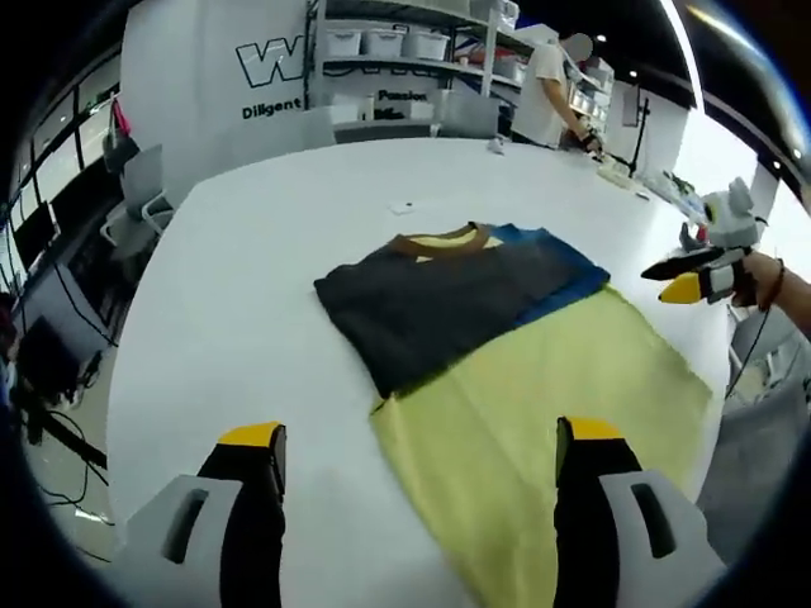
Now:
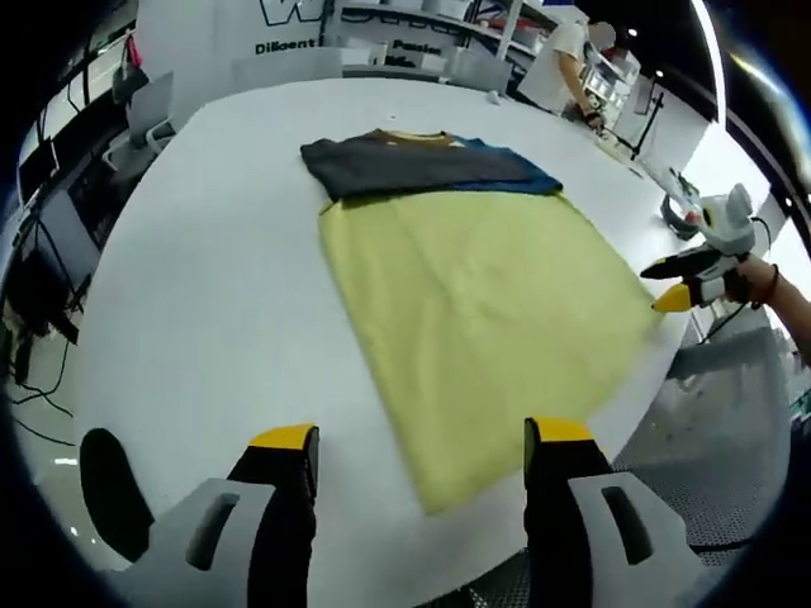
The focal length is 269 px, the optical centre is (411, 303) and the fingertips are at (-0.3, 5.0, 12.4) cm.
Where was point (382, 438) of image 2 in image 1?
out of view
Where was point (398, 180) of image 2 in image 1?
[451, 338]
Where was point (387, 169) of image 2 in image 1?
[432, 317]
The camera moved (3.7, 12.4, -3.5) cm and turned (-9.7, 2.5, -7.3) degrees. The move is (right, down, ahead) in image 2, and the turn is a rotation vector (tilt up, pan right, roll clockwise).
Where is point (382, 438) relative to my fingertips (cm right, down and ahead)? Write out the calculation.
In image 1: out of view, so can't triangulate
Estimated depth ≈ 13.4 cm
Right of the camera ≈ -1.6 cm
Down from the camera ≈ 7.4 cm
Offset = (right, down, depth) - fingertips = (-1.6, 7.4, 13.4) - (-0.3, 5.0, 12.4) = (-1.3, 2.4, 1.0) cm
Between the fingers? no
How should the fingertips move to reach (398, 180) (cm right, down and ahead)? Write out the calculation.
In image 1: (451, 338)
Lens distortion: too large to triangulate
Estimated depth ≈ 26.4 cm
Right of the camera ≈ -1.4 cm
Down from the camera ≈ -13.1 cm
Offset = (right, down, depth) - fingertips = (-1.4, -13.1, 26.4) - (-0.3, 5.0, 12.4) = (-1.1, -18.1, 14.0) cm
Between the fingers? no
